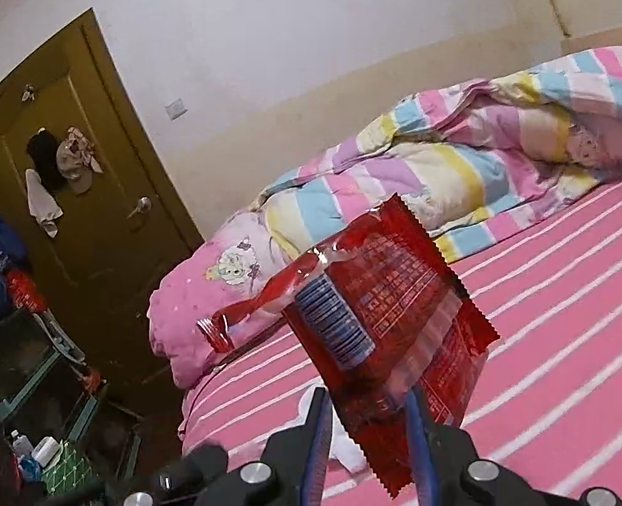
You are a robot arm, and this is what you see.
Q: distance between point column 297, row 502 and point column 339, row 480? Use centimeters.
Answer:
About 32.3 centimeters.
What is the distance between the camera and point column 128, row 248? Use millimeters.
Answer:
That's 1702 millimeters.
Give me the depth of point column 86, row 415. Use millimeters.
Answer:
Looks like 1424 millimeters.
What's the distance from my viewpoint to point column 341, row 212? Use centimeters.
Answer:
73.0 centimeters, roughly.
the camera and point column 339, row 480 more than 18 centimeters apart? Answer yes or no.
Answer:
Yes.
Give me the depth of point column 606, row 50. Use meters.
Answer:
That's 0.659 meters.
